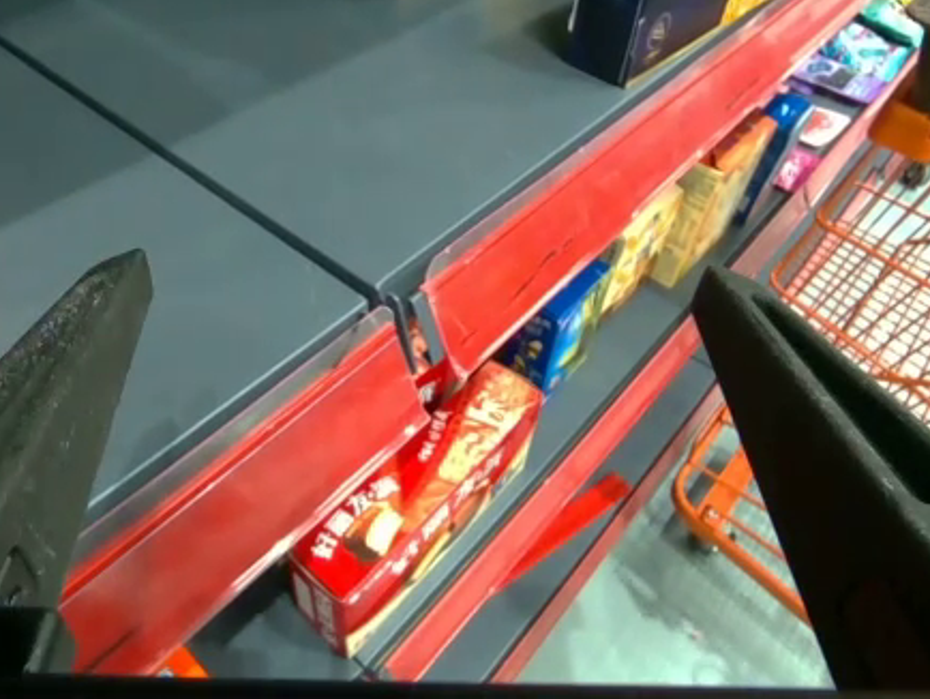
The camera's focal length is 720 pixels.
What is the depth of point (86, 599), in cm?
17.6
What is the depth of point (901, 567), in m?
0.077
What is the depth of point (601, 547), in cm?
101.8
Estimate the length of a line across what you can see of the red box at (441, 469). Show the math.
True size ~ 25.4 cm
Endpoints: (309, 617), (522, 379)
Apparent size = sqrt((522 - 309)**2 + (617 - 379)**2) = 319 px
